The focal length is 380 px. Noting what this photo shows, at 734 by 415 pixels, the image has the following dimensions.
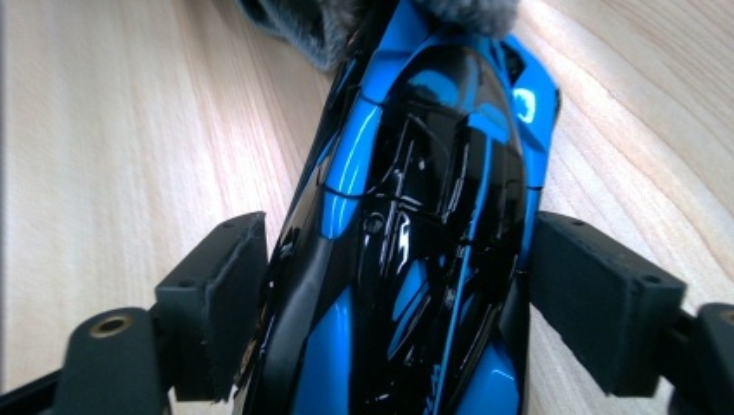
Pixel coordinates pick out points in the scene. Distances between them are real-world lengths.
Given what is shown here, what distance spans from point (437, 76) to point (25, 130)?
17.9 centimetres

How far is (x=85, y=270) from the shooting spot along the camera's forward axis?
0.14 m

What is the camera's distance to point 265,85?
0.16 metres

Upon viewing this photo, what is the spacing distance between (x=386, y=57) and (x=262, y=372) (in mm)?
70

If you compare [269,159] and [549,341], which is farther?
[269,159]

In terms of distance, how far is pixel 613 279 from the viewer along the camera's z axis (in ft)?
0.21

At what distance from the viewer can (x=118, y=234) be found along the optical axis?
13.9cm

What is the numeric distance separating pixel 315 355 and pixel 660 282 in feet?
0.20

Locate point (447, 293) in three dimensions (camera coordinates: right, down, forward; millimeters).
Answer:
(16, 17, 76)

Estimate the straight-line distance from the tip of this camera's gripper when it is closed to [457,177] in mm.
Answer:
37

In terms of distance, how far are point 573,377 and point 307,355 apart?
8.5cm

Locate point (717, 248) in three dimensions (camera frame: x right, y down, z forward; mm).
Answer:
(113, 13, 120)

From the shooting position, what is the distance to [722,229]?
12.2 cm

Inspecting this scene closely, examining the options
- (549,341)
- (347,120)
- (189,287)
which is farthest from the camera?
(549,341)

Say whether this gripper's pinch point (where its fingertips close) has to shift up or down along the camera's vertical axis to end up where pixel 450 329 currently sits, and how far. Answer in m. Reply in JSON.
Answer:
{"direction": "down", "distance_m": 0.018}

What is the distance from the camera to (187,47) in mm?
169

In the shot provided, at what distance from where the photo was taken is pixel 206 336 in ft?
0.20

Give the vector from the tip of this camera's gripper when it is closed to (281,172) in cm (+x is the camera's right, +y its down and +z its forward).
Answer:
(-4.1, -2.0, 3.0)

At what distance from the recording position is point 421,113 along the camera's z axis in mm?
82

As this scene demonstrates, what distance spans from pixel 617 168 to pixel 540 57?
54 millimetres

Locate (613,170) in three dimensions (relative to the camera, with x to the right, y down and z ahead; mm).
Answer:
(88, -13, 132)

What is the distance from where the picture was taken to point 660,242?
122mm

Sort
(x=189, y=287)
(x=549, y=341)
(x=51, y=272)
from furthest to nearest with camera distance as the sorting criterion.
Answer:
(x=51, y=272) → (x=549, y=341) → (x=189, y=287)

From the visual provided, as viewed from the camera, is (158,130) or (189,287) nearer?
(189,287)

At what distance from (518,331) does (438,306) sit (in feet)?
0.07

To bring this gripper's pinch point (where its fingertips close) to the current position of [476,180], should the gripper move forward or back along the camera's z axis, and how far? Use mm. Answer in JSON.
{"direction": "back", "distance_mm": 32}
